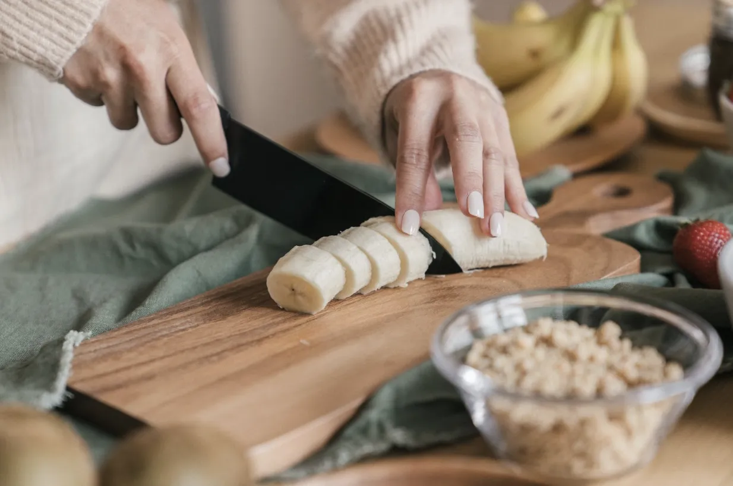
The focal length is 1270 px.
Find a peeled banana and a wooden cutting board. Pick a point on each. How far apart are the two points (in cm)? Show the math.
Peeled banana: at (394, 257), depth ≈ 63.0 cm
Wooden cutting board: at (331, 345), depth ≈ 58.4 cm
Gap in the image plane ≈ 5.0 cm
Depth gap = 63.0 - 58.4 = 4.6 cm
Total distance = √(gap in the image plane² + depth gap²) = √(5.0² + 4.6²) = 6.8 cm
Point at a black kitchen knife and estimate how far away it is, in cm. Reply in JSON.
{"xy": [300, 192], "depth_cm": 67.1}
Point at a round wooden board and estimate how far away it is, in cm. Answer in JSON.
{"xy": [532, 164], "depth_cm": 84.9}
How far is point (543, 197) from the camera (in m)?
0.782
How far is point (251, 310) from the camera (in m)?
0.624
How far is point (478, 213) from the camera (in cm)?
64.5
